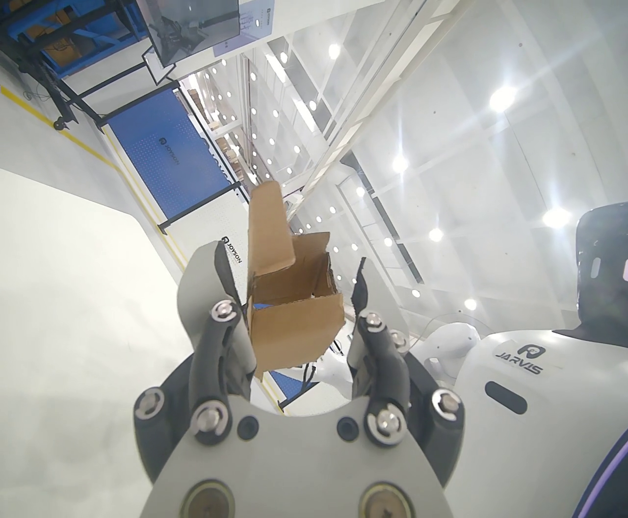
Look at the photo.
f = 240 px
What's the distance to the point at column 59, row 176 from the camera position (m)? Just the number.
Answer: 1.423
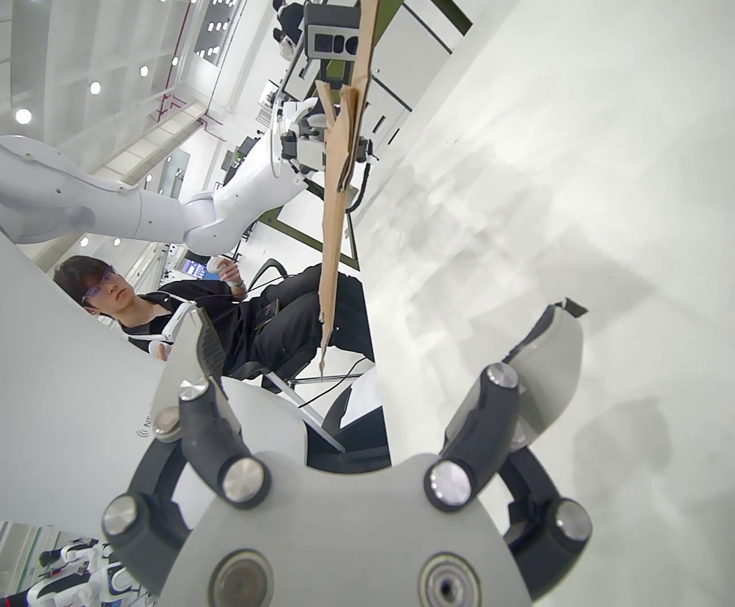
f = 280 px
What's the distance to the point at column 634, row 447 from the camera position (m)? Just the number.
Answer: 0.140
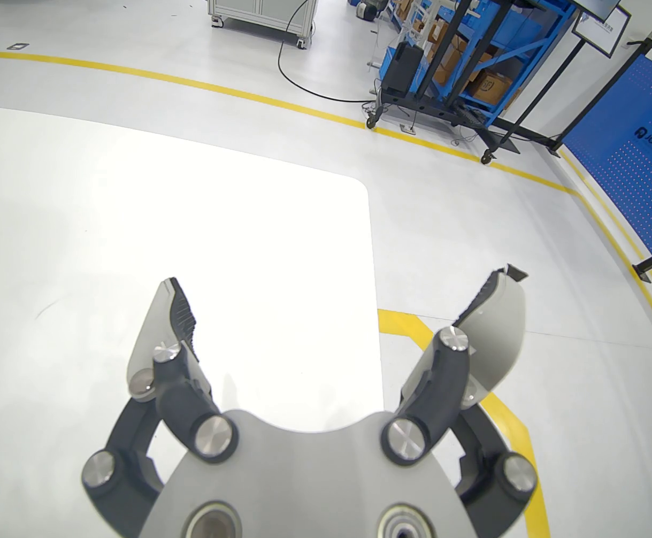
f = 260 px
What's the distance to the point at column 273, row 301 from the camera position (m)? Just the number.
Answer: 0.298
